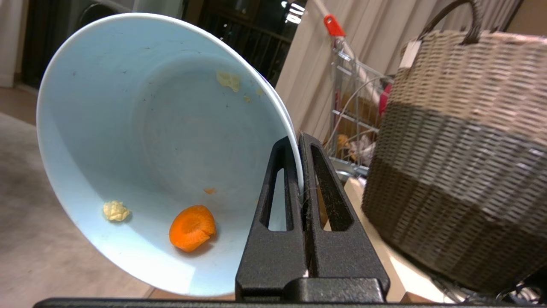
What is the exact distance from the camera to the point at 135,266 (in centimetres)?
13.6

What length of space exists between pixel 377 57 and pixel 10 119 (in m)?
1.921

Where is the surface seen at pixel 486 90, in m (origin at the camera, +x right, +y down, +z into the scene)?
(0.340, -0.102, 0.439)

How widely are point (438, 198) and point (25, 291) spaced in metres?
0.919

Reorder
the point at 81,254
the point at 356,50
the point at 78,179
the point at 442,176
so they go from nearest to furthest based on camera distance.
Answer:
1. the point at 78,179
2. the point at 442,176
3. the point at 81,254
4. the point at 356,50

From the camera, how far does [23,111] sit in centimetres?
152.5

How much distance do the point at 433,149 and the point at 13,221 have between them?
1127 mm

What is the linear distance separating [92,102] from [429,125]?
0.522 m

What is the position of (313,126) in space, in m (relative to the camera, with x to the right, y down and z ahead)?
(0.221, -0.166, 1.631)

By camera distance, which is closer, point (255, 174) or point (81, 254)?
point (255, 174)

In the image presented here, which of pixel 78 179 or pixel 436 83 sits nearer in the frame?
pixel 78 179

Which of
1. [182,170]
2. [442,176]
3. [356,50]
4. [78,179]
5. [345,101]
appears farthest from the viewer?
[356,50]

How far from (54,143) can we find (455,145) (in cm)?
53.2

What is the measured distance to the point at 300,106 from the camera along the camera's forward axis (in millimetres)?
1627

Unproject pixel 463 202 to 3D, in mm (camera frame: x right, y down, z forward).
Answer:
(315, 80, 459)

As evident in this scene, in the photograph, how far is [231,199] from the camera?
16.9 centimetres

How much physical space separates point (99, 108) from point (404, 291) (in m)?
0.503

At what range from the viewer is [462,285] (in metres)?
0.491

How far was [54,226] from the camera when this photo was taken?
2.772ft

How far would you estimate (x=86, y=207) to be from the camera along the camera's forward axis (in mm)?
138

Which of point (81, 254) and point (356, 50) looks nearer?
point (81, 254)

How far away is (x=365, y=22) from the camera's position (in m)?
1.391

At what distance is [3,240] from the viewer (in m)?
0.738
